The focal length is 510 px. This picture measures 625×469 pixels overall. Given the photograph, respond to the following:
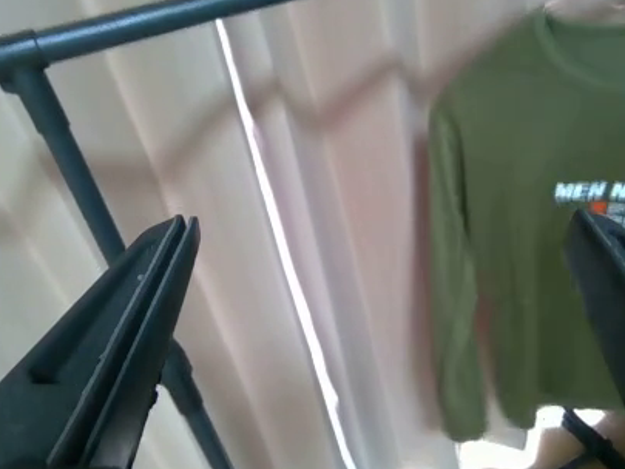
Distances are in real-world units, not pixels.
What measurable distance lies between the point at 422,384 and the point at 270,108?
0.587 metres

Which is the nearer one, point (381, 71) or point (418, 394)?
point (381, 71)

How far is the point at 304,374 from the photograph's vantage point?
789mm

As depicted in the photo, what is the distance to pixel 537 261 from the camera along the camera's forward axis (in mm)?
581

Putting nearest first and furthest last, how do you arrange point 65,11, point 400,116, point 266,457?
point 65,11
point 400,116
point 266,457

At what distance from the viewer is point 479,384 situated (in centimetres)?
75.3

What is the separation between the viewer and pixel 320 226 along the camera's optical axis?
66.6cm

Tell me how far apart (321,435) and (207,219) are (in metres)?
0.473

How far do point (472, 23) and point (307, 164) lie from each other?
0.264 metres

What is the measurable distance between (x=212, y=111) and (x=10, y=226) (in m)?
0.242

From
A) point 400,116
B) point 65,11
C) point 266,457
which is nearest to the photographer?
point 65,11

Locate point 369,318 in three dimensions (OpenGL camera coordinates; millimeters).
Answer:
(90, -133, -785)

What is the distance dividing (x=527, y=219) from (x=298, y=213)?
27.8 cm

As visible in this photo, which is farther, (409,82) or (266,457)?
(266,457)

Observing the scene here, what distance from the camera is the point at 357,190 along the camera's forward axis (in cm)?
67.1

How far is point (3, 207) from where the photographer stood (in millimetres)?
528

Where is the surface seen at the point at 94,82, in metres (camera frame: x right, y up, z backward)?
(-0.208, 0.146, -0.495)

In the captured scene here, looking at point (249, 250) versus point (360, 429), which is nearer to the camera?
point (249, 250)

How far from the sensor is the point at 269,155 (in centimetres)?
59.4

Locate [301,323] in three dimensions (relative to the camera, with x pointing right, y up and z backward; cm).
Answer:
(-1.6, -13.0, -73.6)

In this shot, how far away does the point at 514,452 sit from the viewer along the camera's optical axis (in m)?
1.104

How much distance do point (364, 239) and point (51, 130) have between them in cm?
44.6

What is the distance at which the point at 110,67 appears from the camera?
1.629 ft
